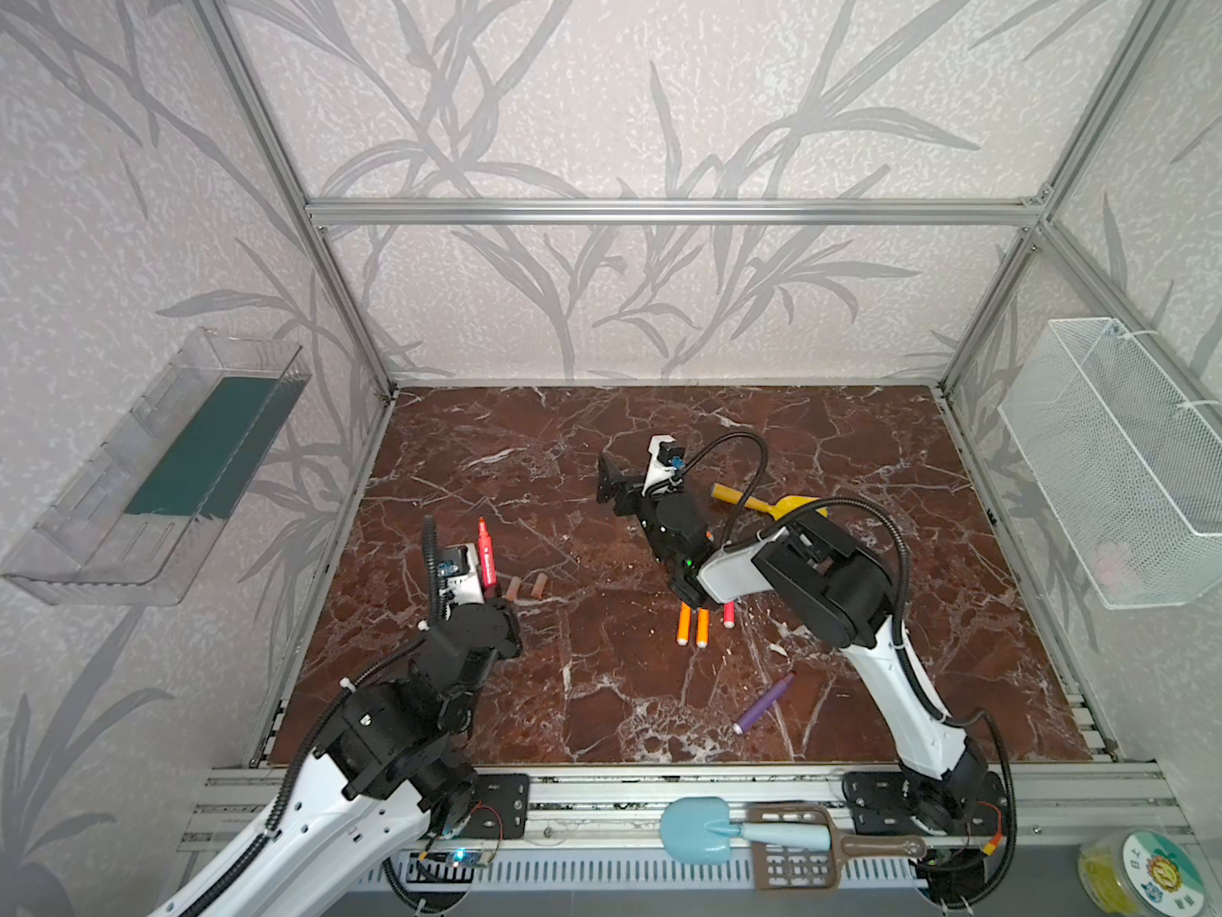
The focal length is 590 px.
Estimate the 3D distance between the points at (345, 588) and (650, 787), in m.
0.560
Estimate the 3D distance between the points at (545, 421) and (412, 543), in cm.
33.8
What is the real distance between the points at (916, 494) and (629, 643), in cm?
58.1
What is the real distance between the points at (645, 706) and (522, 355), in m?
0.717
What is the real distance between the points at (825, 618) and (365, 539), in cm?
77.7
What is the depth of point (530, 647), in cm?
89.0
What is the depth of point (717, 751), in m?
0.797
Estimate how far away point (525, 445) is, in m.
1.138
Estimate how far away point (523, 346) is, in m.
1.211
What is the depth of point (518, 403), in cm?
121.7
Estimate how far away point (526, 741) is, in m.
0.804
